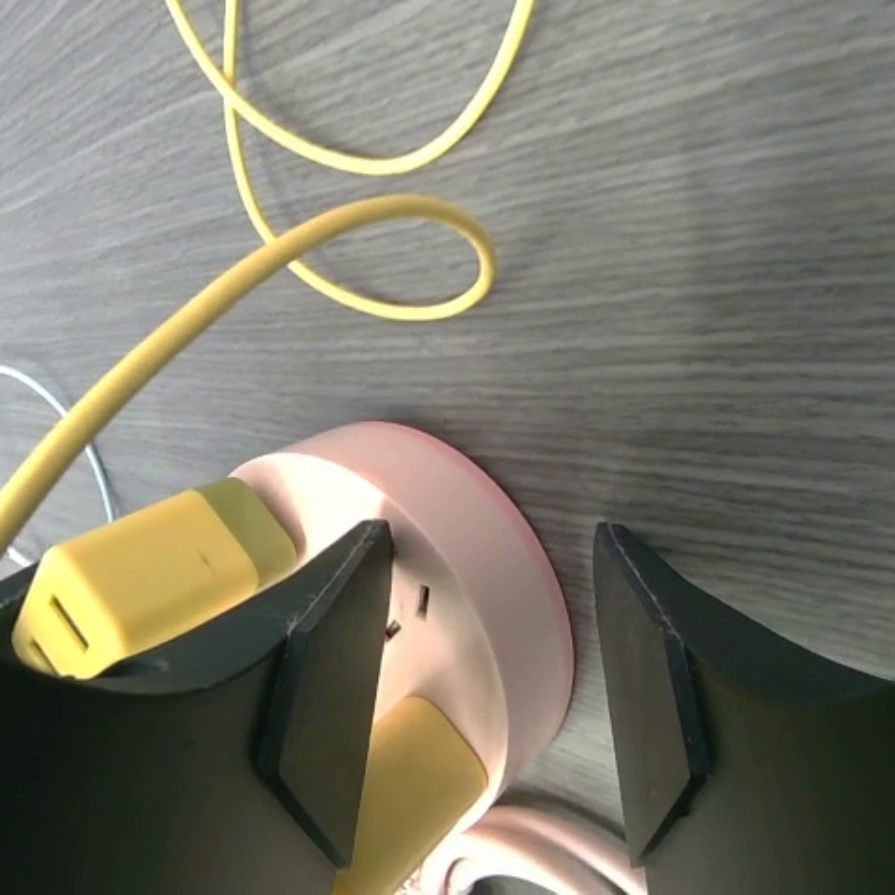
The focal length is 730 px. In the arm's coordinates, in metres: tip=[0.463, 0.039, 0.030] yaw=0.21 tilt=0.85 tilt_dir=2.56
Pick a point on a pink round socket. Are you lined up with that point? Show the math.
Pink round socket: at (480, 644)
Spot straight below the gripper: (492, 534)
Offset right in the picture ≈ 0.005 m
Offset up in the picture ≈ -0.019 m
Picture right, in the arm's axes = (cos(yaw), sin(yaw)) = (cos(0.21), sin(0.21)) = (0.978, 0.208)
Picture up, in the arm's axes = (-sin(yaw), cos(yaw)) = (-0.208, 0.978)
Move = offset right × picture right + offset up × picture up = 0.005 × (0.978, 0.208) + (-0.019) × (-0.208, 0.978) = (0.009, -0.018) m
Target = tip + move = (0.463, 0.039) + (0.009, -0.018) = (0.472, 0.021) m
Length of the move = √(0.009² + (-0.018)²) = 0.02012 m
Lined up (within 0.02 m)? 0.02012 ≥ 0.02, so no
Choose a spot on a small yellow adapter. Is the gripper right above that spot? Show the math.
Small yellow adapter: at (150, 577)
Spot straight below the gripper: (492, 534)
Offset right in the picture ≈ -0.043 m
Offset up in the picture ≈ -0.004 m
Picture right, in the arm's axes = (cos(yaw), sin(yaw)) = (cos(0.21), sin(0.21)) = (0.978, 0.208)
Picture up, in the arm's axes = (-sin(yaw), cos(yaw)) = (-0.208, 0.978)
Move = offset right × picture right + offset up × picture up = -0.043 × (0.978, 0.208) + (-0.004) × (-0.208, 0.978) = (-0.041, -0.013) m
Target = tip + move = (0.463, 0.039) + (-0.041, -0.013) = (0.422, 0.026) m
Length of the move = √((-0.041)² + (-0.013)²) = 0.043 m
Lined up (within 0.02 m)? 0.043 ≥ 0.02, so no
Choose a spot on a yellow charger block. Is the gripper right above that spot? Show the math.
Yellow charger block: at (426, 778)
Spot straight below the gripper: (492, 534)
Offset right in the picture ≈ 0.002 m
Offset up in the picture ≈ -0.044 m
Picture right, in the arm's axes = (cos(yaw), sin(yaw)) = (cos(0.21), sin(0.21)) = (0.978, 0.208)
Picture up, in the arm's axes = (-sin(yaw), cos(yaw)) = (-0.208, 0.978)
Move = offset right × picture right + offset up × picture up = 0.002 × (0.978, 0.208) + (-0.044) × (-0.208, 0.978) = (0.011, -0.043) m
Target = tip + move = (0.463, 0.039) + (0.011, -0.043) = (0.474, -0.004) m
Length of the move = √(0.011² + (-0.043)²) = 0.044 m
Lined up (within 0.02 m)? 0.044 ≥ 0.02, so no
